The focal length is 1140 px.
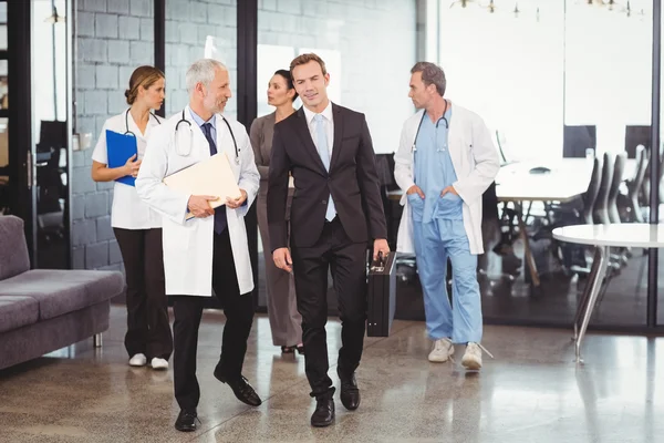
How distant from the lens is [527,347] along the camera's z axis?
6.52 m

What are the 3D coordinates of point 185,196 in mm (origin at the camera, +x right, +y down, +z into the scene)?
(-597, -101, 4652)

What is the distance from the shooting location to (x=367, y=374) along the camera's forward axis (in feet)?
19.0

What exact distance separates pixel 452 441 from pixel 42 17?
489 centimetres

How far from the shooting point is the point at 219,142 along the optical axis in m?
4.82

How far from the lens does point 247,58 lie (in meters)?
7.63

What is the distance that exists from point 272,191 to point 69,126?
3.62 metres

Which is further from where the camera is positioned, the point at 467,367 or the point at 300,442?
the point at 467,367

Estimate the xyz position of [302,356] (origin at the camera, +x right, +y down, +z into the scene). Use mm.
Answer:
(-161, 736, 6258)

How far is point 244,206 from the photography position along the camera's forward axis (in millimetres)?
4773

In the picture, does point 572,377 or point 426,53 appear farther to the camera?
point 426,53

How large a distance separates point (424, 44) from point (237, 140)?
263 centimetres

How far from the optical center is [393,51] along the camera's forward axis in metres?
7.28

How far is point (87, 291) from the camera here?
247 inches

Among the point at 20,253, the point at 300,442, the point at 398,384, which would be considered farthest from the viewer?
the point at 20,253

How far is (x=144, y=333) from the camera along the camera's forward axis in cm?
607

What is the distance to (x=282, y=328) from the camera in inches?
247

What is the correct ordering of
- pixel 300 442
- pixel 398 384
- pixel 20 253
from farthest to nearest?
pixel 20 253 > pixel 398 384 > pixel 300 442

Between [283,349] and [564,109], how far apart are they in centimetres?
231

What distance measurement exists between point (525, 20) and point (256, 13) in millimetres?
1790

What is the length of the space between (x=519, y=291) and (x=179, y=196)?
318 cm

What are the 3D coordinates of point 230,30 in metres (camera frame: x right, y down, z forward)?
(-0.68, -1.28, 7.65)

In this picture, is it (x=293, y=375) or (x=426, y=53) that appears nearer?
(x=293, y=375)
